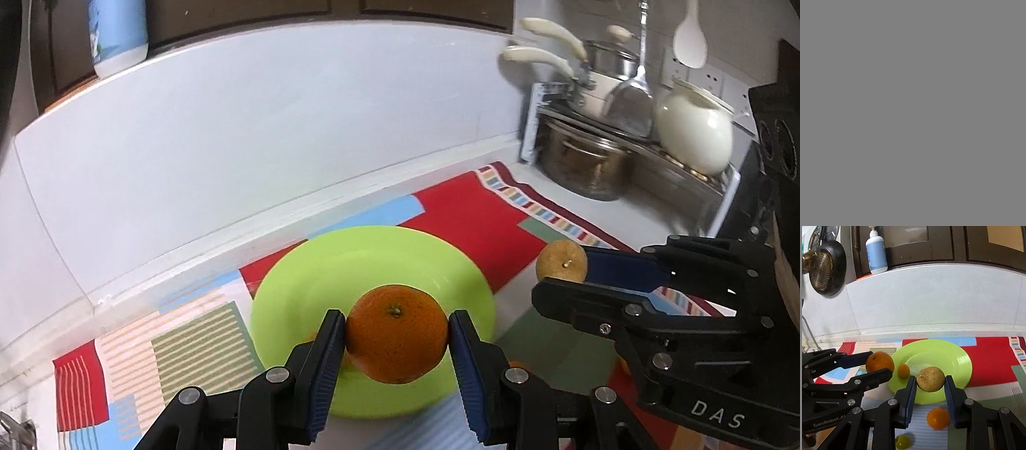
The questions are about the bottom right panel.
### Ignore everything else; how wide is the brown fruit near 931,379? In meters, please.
0.025 m

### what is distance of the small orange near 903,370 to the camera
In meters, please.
0.275 m

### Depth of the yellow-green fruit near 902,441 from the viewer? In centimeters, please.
14.8 cm

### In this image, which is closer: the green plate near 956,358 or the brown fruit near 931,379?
The brown fruit

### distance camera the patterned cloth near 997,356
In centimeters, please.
31.7 cm

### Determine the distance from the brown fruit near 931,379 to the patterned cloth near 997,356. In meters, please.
0.289 m

